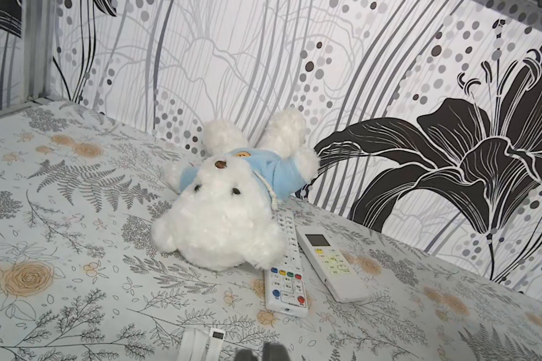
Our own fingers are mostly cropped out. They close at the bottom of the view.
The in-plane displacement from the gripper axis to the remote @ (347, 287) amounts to 119 mm to the right and 222 mm down.
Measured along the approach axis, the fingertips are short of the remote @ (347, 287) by 253 mm.
